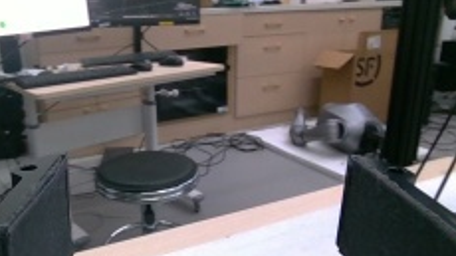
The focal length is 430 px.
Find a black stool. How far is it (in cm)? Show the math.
Pixel: (145, 177)
Edges: (112, 199), (194, 184)
Size in pixels = sqrt((194 - 112)^2 + (199 - 184)^2) = 83 px
Real size: about 23.8 cm
Depth = focal length * real size / size in pixels = 430 * 23.8 / 83 = 123.3 cm
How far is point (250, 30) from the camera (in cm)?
290.8
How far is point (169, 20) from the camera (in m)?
1.95
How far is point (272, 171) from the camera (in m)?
2.36
